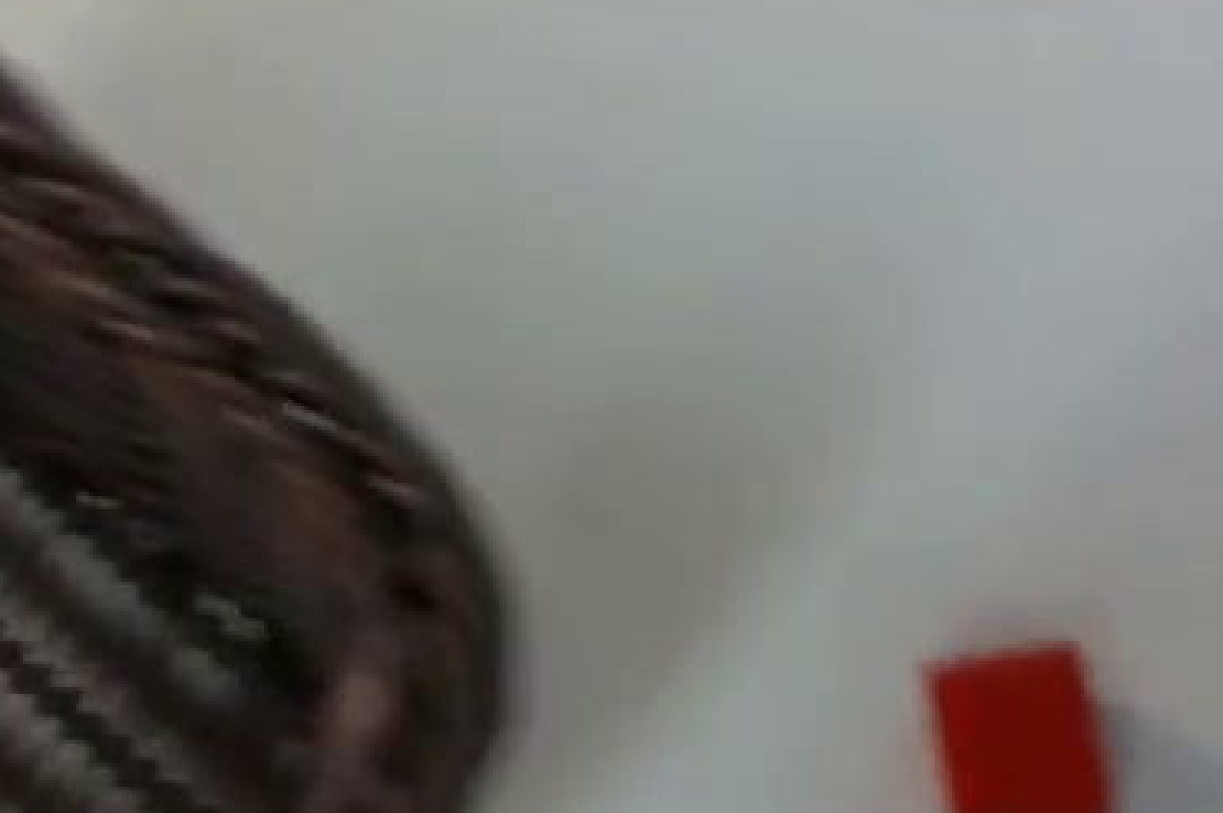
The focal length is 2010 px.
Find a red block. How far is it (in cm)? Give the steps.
Pixel: (1016, 718)
Endpoints: (944, 760), (1100, 733)
Size in pixels = sqrt((1100 - 944)^2 + (760 - 733)^2) = 158 px
Physical size: about 2.9 cm
Distance = focal length * physical size / size in pixels = 2010 * 2.9 / 158 = 36.9 cm
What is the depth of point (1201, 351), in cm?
41.4
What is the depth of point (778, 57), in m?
0.457
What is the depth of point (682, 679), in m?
0.418
